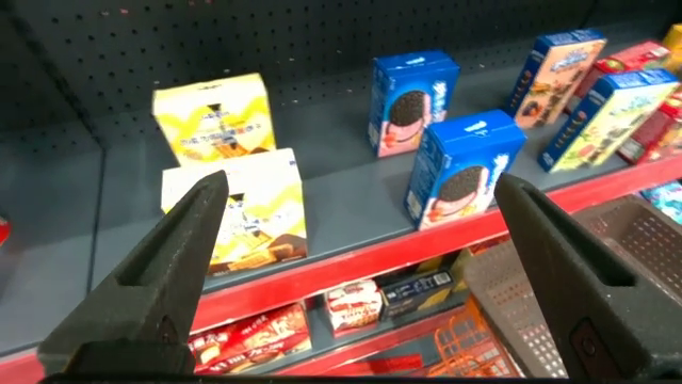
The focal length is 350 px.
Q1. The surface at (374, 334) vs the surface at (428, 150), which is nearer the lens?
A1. surface at (428, 150)

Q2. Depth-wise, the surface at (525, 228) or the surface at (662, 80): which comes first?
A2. surface at (525, 228)

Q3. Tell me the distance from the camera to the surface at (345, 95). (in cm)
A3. 67

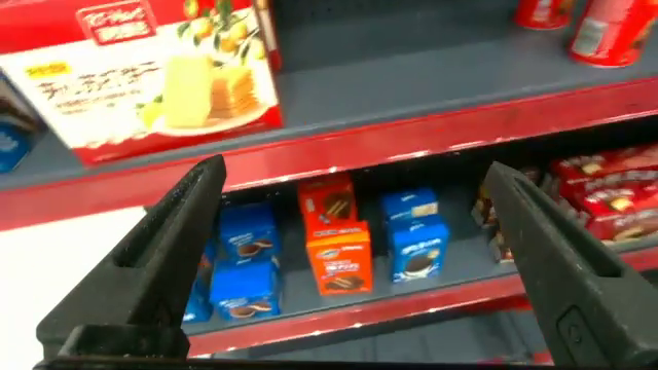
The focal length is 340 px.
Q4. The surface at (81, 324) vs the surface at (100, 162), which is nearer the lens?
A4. surface at (81, 324)

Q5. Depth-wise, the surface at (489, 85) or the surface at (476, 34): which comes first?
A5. surface at (489, 85)

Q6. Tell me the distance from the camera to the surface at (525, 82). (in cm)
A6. 36

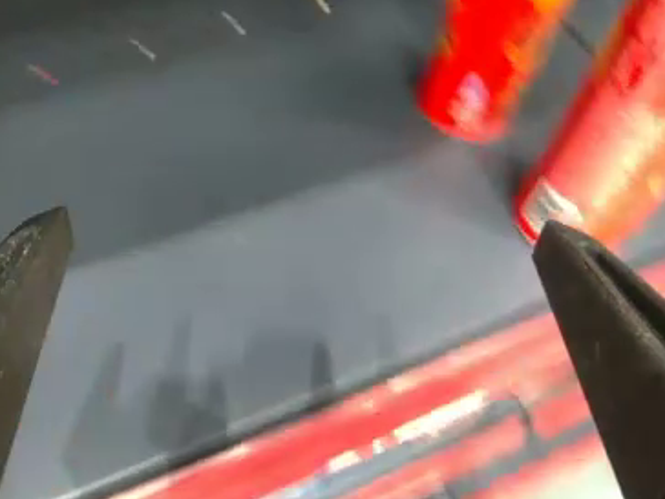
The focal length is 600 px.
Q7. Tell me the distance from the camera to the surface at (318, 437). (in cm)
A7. 32

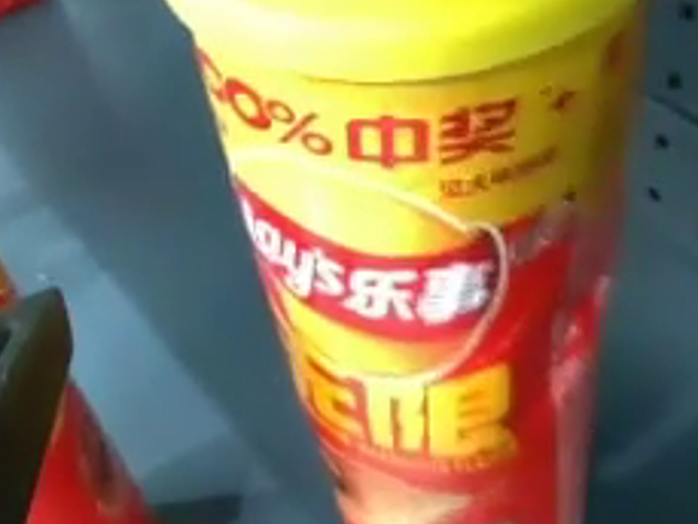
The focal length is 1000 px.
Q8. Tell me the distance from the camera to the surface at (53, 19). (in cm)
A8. 51

